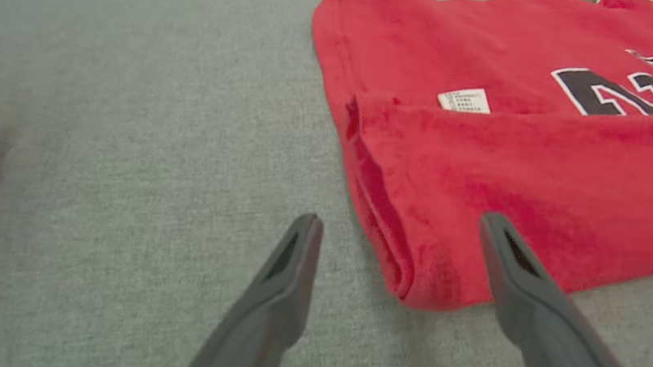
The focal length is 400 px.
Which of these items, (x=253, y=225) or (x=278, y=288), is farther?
(x=253, y=225)

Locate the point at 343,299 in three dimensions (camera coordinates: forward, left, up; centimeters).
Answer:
(13.3, -0.6, -3.8)

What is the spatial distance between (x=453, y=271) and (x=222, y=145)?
0.359ft

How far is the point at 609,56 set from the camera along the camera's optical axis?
0.673ft

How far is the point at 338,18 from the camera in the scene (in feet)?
0.72

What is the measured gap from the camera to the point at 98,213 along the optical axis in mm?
160

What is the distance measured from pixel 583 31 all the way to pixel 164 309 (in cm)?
26.9

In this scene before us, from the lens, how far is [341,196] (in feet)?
0.52

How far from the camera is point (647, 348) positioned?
0.12m

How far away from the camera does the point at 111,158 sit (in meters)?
0.18

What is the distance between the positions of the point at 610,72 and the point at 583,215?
111 millimetres

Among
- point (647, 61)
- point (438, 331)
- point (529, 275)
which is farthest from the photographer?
point (647, 61)

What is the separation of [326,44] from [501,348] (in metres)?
0.17

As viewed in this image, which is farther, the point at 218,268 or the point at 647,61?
the point at 647,61

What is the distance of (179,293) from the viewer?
139mm

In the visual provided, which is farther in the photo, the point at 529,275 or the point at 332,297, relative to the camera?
the point at 332,297

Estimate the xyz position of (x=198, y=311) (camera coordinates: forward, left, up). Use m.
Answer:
(0.135, 0.040, -0.041)

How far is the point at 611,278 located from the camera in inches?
5.21

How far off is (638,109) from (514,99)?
6.7 centimetres

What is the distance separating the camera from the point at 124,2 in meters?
0.27

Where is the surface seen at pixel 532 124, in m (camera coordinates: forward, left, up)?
(0.157, -0.087, 0.025)

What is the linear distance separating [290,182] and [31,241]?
0.301 feet

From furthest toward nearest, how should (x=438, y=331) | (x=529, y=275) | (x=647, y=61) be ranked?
(x=647, y=61), (x=438, y=331), (x=529, y=275)
